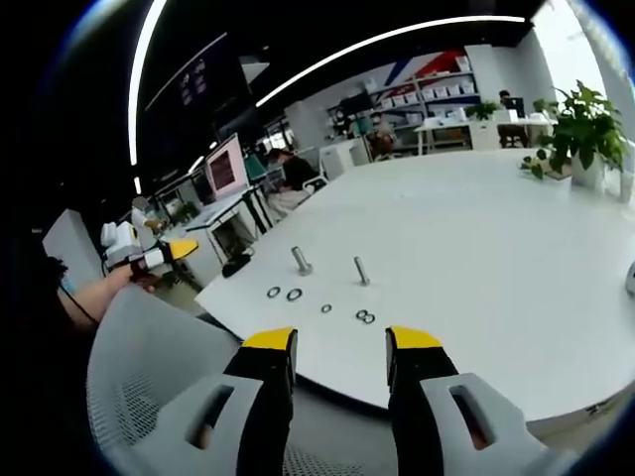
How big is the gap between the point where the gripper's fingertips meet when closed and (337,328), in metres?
0.199

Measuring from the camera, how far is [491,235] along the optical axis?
1.106 feet

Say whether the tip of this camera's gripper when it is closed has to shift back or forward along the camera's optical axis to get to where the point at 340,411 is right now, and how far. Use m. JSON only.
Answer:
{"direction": "forward", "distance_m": 0.060}

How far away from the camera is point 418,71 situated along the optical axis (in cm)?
379.8

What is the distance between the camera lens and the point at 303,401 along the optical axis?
212mm

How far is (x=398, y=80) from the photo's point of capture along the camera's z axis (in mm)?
4227

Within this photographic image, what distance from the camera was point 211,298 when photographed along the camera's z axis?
516 millimetres

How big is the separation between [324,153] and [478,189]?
11.527 feet

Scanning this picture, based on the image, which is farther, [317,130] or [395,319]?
[317,130]

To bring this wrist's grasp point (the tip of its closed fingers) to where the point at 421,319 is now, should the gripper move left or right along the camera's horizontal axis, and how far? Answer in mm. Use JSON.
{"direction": "right", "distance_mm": 117}

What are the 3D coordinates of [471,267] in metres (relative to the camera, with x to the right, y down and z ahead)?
(0.242, 0.053, 0.300)

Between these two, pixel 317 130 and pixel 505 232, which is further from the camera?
pixel 317 130

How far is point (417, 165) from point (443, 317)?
86.4 centimetres

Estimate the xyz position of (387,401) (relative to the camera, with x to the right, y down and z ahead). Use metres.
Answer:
(0.065, 0.189, 0.179)

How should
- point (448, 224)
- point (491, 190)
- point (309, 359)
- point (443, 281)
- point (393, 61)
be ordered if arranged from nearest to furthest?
point (309, 359) → point (443, 281) → point (448, 224) → point (491, 190) → point (393, 61)

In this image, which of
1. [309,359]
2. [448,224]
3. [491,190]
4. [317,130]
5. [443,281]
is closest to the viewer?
[309,359]

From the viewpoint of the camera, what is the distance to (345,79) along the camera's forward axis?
15.985 ft

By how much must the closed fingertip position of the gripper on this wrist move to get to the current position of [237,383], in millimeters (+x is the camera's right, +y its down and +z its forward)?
(-45, -2, -71)

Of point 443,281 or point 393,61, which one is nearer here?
point 443,281

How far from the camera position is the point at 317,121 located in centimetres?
571.2

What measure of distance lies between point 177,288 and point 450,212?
3792 mm

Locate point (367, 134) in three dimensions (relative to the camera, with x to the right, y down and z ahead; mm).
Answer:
(814, -2288, 4236)

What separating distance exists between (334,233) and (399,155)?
4.627 meters

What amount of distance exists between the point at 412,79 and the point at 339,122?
237.9 centimetres

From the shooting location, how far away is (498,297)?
0.227 m

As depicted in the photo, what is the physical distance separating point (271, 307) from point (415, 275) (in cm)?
29.0

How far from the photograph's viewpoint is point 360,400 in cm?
19.1
